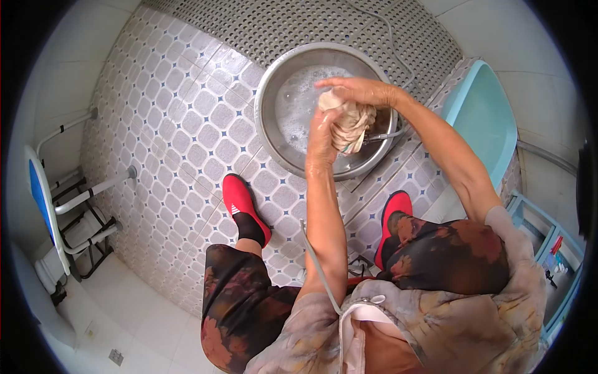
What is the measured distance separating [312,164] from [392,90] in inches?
7.93

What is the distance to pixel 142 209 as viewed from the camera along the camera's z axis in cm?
58.6

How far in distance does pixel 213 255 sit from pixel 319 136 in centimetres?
29.0

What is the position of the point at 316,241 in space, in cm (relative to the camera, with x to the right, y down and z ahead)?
(3.1, 8.8, 32.6)

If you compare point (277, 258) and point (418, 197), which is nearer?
point (418, 197)

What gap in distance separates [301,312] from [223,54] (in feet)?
2.041

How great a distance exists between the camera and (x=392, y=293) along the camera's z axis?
0.179 m

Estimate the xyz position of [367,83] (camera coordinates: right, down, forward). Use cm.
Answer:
(12.4, -19.5, 29.2)

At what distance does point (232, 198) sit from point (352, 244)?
0.371 metres

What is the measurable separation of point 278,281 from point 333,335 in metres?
0.568

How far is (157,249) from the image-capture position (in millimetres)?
666

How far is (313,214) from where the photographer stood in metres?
0.338

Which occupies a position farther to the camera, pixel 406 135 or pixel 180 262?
pixel 180 262

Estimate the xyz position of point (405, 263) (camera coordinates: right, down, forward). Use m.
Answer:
(0.137, 0.093, 0.208)

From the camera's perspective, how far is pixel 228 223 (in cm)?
62.2

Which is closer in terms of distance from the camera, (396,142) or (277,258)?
(396,142)

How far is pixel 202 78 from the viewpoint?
1.422 feet

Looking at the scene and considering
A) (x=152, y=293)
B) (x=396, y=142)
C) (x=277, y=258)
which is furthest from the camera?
(x=152, y=293)

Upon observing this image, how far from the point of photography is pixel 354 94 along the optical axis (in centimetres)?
28.8

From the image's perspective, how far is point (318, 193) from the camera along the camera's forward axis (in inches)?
13.29

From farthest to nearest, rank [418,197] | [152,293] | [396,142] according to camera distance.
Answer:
[152,293], [396,142], [418,197]

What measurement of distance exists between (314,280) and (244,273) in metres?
0.122

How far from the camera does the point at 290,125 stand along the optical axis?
1.532 feet
